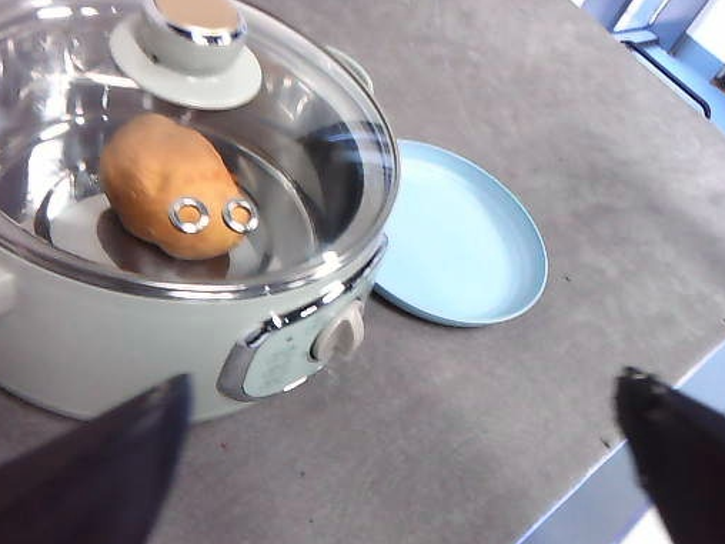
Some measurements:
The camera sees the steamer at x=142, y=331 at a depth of 28.4 centimeters.
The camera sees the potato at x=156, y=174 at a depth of 36.7 centimeters.
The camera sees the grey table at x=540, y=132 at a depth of 73.5 centimeters.
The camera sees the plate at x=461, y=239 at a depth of 56.3 centimeters.
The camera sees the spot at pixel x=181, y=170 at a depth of 37.1 centimeters.
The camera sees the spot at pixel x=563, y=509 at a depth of 43.3 centimeters.
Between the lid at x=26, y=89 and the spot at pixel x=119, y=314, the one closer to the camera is the spot at pixel x=119, y=314.
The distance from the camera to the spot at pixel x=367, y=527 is 38.0 centimeters.
